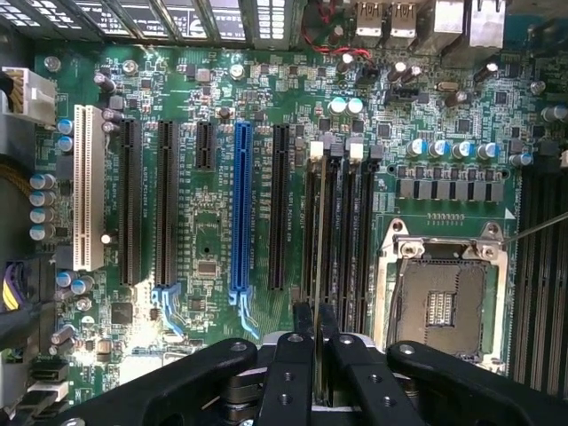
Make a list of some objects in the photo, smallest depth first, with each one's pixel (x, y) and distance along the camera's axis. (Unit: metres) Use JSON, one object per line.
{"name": "white power connector", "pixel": [37, 94], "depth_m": 0.169}
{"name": "white expansion slot", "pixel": [89, 138], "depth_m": 0.176}
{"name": "black expansion slot", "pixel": [168, 153], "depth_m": 0.181}
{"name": "black expansion slot", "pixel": [130, 210], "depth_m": 0.182}
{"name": "black expansion slot", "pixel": [370, 167], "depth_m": 0.183}
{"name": "black expansion slot", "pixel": [206, 139], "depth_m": 0.183}
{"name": "blue expansion slot", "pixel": [240, 291], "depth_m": 0.187}
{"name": "black expansion slot", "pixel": [280, 161], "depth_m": 0.187}
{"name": "black memory slot", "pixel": [330, 203], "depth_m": 0.192}
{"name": "black memory slot", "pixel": [349, 189], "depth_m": 0.192}
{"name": "black memory slot", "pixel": [308, 246], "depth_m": 0.194}
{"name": "green computer motherboard", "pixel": [445, 169], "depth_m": 0.197}

